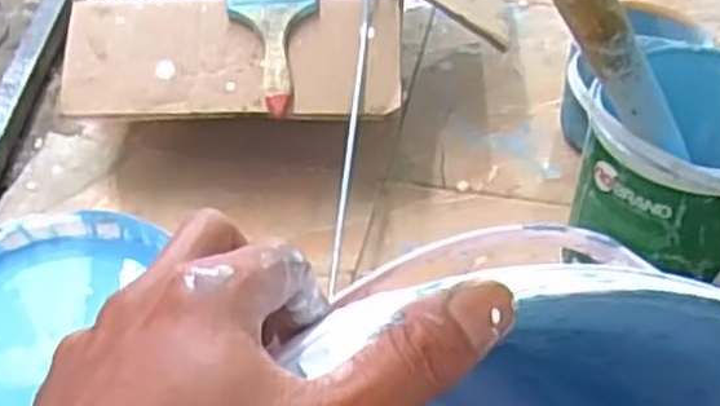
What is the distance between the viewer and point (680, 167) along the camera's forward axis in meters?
0.715

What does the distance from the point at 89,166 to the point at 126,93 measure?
12.8 cm

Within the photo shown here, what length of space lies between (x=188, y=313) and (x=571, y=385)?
0.273 meters

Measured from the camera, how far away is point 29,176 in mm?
980

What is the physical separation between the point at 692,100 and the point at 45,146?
0.683 m

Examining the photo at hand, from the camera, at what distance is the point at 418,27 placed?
1225mm

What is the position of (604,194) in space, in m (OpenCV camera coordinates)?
(0.205, -0.006, 0.795)

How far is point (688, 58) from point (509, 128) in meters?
0.259

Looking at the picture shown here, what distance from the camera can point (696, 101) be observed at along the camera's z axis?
2.880 ft

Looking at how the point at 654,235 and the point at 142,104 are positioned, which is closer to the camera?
the point at 654,235

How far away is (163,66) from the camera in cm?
93.0

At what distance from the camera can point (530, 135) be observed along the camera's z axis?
42.09 inches

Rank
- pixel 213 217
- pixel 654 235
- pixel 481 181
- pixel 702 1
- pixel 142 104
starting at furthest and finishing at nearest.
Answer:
pixel 702 1
pixel 481 181
pixel 142 104
pixel 654 235
pixel 213 217

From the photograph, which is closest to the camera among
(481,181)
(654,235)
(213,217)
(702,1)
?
(213,217)

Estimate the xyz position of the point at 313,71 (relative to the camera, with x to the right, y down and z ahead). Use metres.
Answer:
(-0.049, -0.133, 0.935)

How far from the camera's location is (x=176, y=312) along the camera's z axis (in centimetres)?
22.7

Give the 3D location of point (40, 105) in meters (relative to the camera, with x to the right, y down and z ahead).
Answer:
(-0.393, -0.120, 1.101)

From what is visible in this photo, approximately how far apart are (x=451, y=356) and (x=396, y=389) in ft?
0.057

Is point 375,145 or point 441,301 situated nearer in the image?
point 441,301

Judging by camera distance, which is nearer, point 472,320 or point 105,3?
point 472,320

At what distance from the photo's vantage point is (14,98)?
103.2 centimetres

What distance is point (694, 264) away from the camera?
0.774 m

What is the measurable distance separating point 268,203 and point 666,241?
0.385 m
